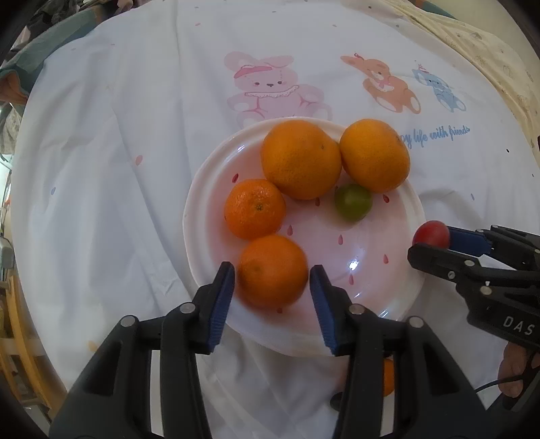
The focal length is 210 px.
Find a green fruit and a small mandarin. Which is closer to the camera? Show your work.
Green fruit: at (353, 202), depth ≈ 15.5 cm
Small mandarin: at (255, 209), depth ≈ 13.0 cm
Comparison: 13.0 < 15.5
Closer: small mandarin
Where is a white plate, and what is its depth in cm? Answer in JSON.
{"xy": [203, 216], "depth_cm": 14.2}
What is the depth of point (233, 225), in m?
0.135
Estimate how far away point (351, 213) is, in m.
0.158
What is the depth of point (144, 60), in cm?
20.2
